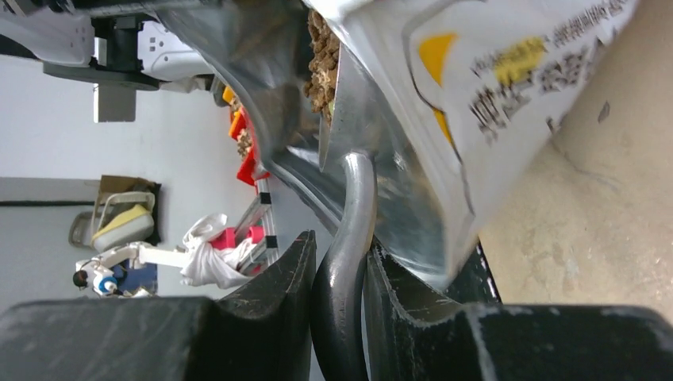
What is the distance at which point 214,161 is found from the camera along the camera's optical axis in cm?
259.5

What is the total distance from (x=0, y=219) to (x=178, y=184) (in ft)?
3.622

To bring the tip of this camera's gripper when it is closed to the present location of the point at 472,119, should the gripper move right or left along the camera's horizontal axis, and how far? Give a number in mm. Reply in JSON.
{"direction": "right", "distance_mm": 55}

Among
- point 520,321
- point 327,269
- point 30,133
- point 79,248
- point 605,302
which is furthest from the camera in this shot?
point 79,248

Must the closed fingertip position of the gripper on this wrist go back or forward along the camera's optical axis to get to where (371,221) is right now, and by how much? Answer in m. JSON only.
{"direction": "back", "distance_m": 0.022}

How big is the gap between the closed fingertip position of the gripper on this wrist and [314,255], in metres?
0.020

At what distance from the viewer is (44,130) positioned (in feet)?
7.232

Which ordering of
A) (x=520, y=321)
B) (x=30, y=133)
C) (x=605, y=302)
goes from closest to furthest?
(x=520, y=321), (x=605, y=302), (x=30, y=133)

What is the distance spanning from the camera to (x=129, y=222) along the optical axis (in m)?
2.135

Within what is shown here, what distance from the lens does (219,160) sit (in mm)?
2610

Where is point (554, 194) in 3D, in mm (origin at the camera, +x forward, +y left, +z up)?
(279, -173, 1)

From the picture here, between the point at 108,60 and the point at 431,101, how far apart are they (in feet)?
1.540

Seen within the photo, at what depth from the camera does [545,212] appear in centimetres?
28.5

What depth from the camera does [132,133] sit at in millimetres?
2439

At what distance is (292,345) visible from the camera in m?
0.083

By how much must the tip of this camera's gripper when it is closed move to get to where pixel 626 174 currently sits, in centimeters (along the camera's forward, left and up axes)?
(8.9, -20.0, 4.1)

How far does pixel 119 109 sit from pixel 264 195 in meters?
0.659

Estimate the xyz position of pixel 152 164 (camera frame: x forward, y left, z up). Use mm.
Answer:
(2415, 1341, 216)

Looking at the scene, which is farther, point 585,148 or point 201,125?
point 201,125

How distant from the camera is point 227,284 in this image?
96.8 cm

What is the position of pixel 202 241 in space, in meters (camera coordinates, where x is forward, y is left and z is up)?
(0.982, 0.400, -0.133)

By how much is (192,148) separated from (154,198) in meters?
0.472

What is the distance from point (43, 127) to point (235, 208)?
131.1 centimetres

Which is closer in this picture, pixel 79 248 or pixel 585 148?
pixel 585 148

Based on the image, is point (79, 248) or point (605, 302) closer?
point (605, 302)

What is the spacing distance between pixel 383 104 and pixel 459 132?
35 millimetres

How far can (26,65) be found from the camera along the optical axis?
7.544 ft
